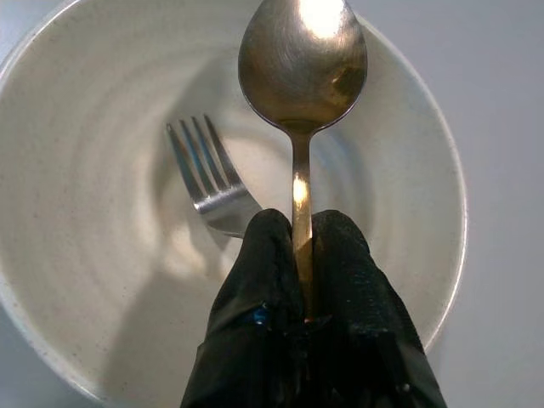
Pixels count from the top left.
Between the bowl at (x=68, y=212) and the spoon at (x=303, y=59), what's the distance?
Options: 2.1 inches | 3.5 inches
3.5 inches
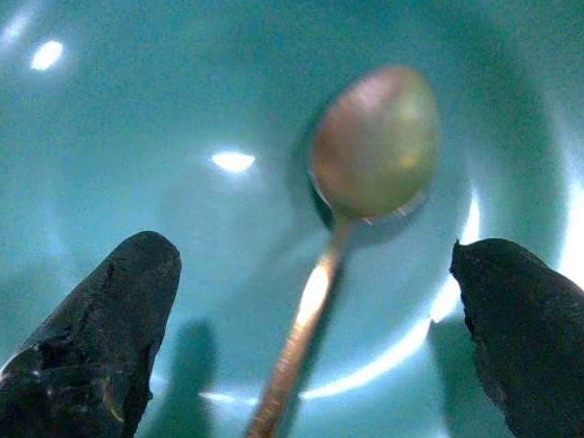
Between pixel (x=249, y=191) and the slim gold-coloured metal spoon at (x=357, y=194), what's the distance?
Options: 2.6 inches | 1.3 inches
1.3 inches
